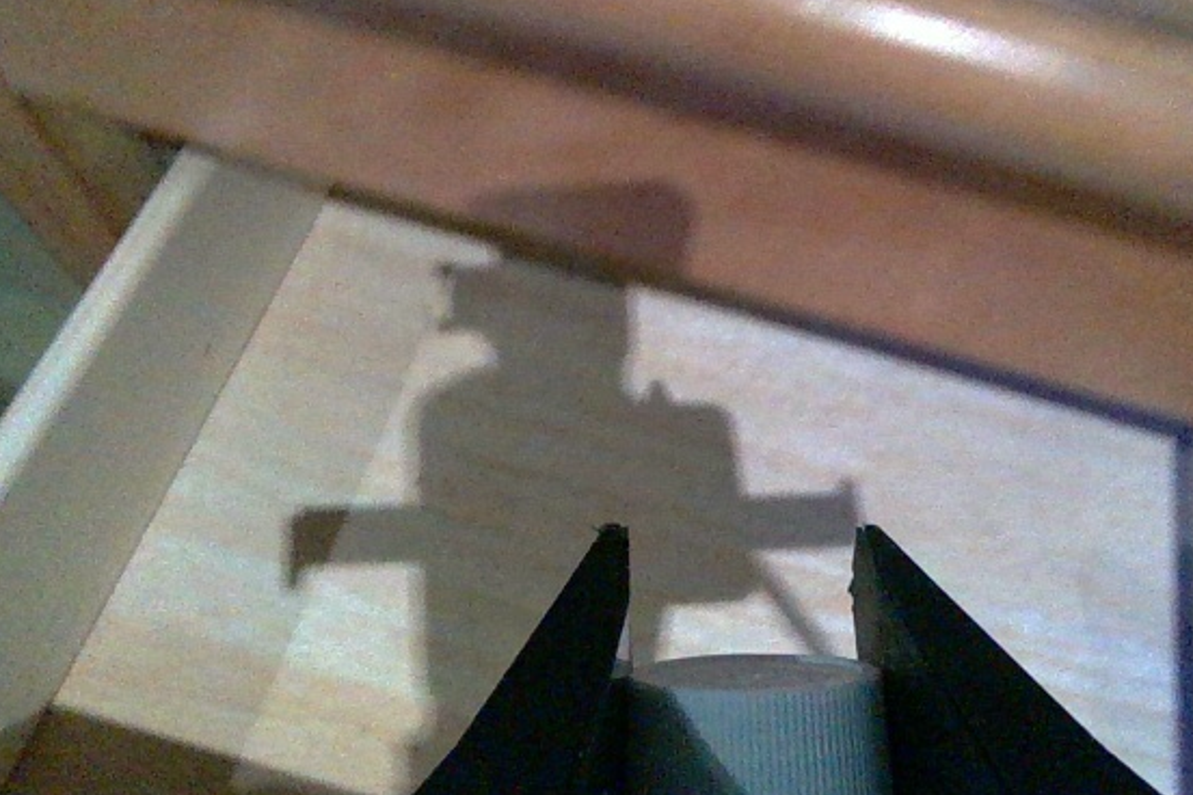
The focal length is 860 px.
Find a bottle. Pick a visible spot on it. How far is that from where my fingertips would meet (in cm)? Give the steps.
Where the fingertips would meet: pixel (736, 560), depth ≈ 10.0 cm
Bottle: pixel (751, 757), depth ≈ 7.4 cm
Ahead = object depth − fingertip depth = 7.4 − 10.0 = -2.6 cm
Right of the fingertips ≈ -0.1 cm
Down from the fingertips ≈ 1.1 cm
Total distance = √(ahead² + right² + down²) = √((-2.6)² + (-0.1)² + 1.1²) = 2.8 cm
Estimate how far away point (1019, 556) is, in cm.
30.3
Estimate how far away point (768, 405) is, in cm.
32.0
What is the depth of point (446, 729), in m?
0.255
